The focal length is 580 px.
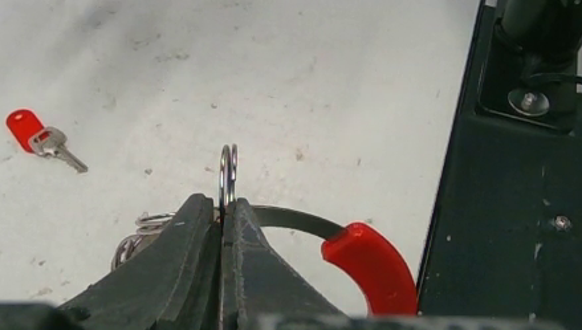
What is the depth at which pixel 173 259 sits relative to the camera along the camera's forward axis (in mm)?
97

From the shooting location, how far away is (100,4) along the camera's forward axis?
519mm

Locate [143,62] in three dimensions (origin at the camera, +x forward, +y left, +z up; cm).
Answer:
(47.1, 12.4, 8.6)

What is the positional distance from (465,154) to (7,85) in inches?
14.32

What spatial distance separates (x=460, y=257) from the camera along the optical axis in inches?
14.76

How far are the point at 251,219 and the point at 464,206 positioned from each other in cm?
30.3

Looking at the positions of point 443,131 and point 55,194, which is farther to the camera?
point 443,131

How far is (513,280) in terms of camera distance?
1.204ft

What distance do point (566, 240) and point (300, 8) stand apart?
29.2cm

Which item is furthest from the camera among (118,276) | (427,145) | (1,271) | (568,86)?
(568,86)

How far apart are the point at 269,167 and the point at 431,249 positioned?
4.79 inches

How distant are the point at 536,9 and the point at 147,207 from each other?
325mm

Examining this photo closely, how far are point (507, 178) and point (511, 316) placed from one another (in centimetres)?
10.4

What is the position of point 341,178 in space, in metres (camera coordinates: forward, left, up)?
(0.409, -0.034, -0.009)

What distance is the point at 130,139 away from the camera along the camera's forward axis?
1.379 feet

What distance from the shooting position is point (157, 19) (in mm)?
509

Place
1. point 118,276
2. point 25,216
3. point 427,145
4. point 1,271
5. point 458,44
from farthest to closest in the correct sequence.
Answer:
point 458,44 > point 427,145 > point 25,216 > point 1,271 > point 118,276

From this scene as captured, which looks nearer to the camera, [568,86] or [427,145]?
[427,145]

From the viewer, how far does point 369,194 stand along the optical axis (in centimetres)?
40.2

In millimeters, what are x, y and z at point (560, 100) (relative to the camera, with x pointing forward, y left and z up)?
(458, -206, 51)

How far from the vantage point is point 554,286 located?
36.5 cm

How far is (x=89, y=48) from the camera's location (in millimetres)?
481

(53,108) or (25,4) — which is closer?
(53,108)
